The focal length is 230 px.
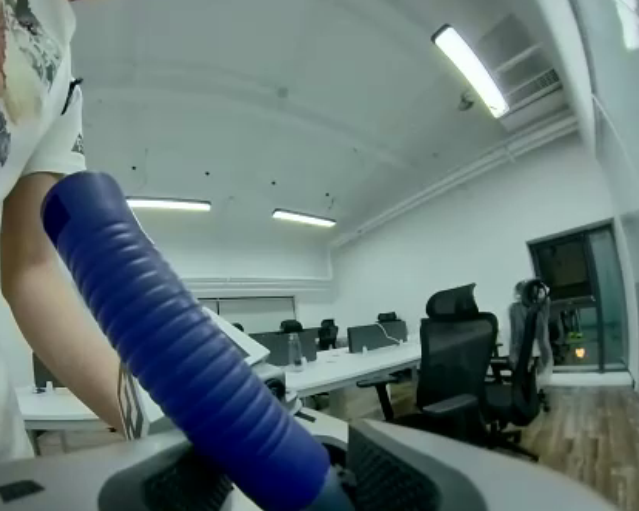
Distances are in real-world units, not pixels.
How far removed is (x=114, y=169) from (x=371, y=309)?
5.19 m

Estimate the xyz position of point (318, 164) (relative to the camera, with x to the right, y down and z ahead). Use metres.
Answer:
(0.006, -1.484, 3.811)

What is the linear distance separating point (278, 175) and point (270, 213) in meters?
1.39

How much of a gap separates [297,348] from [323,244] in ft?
14.61

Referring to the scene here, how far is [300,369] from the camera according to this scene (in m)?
1.41

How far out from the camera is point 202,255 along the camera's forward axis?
13.681ft

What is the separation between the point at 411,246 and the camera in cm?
416.1

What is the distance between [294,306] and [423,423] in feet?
15.13

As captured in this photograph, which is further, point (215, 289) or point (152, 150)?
point (215, 289)

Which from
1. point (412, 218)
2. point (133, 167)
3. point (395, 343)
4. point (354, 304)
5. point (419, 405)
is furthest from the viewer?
point (354, 304)

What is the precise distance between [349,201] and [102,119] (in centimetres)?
430.3

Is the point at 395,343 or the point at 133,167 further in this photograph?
the point at 133,167

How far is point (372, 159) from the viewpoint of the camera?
3.84 metres

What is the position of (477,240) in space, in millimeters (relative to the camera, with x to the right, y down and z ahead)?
(2344, -307, 3248)

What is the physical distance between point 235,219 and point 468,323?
4535 millimetres

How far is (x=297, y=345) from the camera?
4.901ft

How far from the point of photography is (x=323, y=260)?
5751 mm

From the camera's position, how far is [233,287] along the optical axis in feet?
14.38

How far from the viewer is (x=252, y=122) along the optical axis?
9.234 ft

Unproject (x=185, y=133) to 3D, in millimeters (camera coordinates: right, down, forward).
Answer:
(-1645, -1655, 2657)

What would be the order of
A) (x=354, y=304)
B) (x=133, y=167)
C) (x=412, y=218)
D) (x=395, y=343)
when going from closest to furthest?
(x=395, y=343) < (x=133, y=167) < (x=412, y=218) < (x=354, y=304)

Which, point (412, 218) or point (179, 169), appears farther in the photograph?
point (412, 218)

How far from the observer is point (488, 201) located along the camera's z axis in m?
3.15
